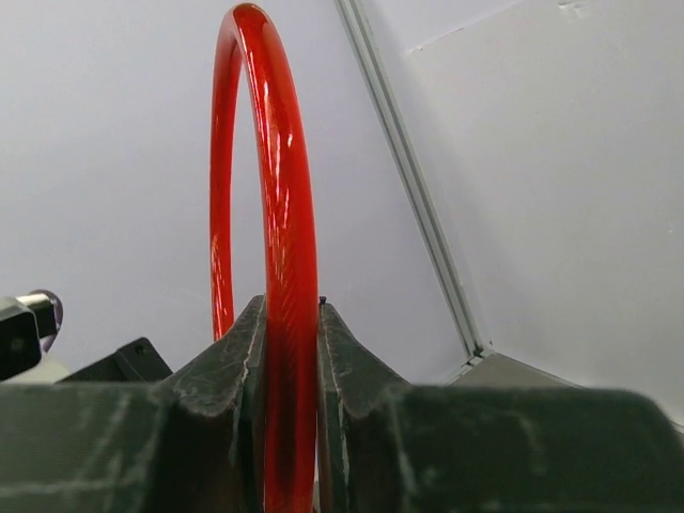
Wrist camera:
Is the surface at 173,312 further back in the scene than the surface at 661,431? Write 1 for yes and 0 for no.
Answer: 1
How distant is the surface at 659,232 from the surface at 498,108? A rough figure will do.
Answer: ~26 cm
What is the direct line distance between the surface at 595,239 and the surface at 661,431? A rough figure will do.
Answer: ~68 cm
How far into the scene is the surface at 117,149, counting from the camera? A rough figure will do.
Answer: ~66 cm
Tell me how far into the scene the surface at 659,232 sits, measured from the camera. A rough figure will do.
Answer: ~56 cm
Camera distance of the surface at 498,108? A rough figure will do.
Answer: ~67 cm
Give the depth of the surface at 644,335 relative to the camera. A rough figure will do.
Answer: ~65 cm
